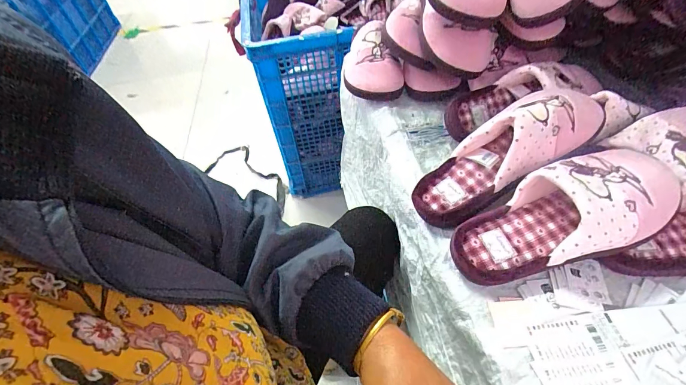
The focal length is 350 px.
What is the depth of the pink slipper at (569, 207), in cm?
36.2
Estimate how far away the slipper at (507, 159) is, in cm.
41.9
